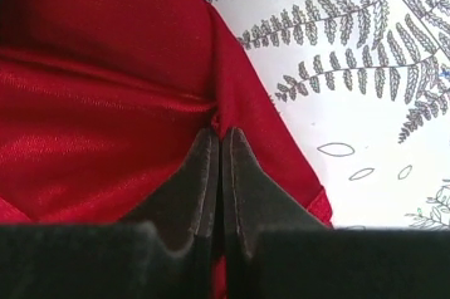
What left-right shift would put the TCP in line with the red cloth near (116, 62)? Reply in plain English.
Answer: In the left-right direction, the red cloth is displaced from the claw by 3.3 centimeters to the left.
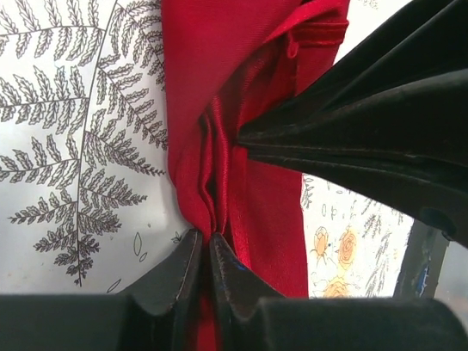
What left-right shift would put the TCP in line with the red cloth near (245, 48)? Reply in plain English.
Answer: In the left-right direction, the red cloth near (245, 48) is displaced from the claw by 1.4 centimeters to the right.
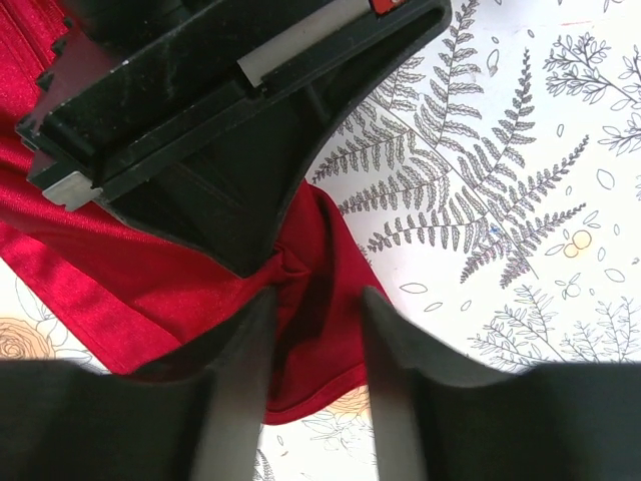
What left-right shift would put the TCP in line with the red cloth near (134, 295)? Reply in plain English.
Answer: In the left-right direction, the red cloth is displaced from the claw by 7.8 centimeters to the left.
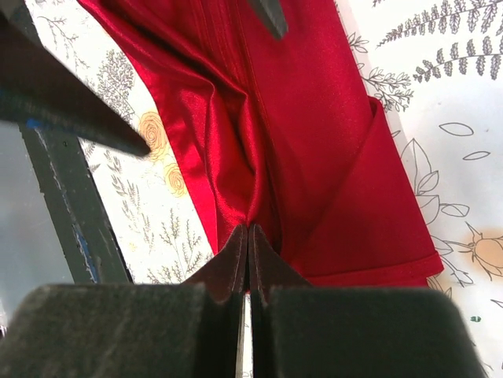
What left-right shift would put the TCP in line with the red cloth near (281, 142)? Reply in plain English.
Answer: In the left-right direction, the red cloth is displaced from the claw by 1.8 centimeters to the right.
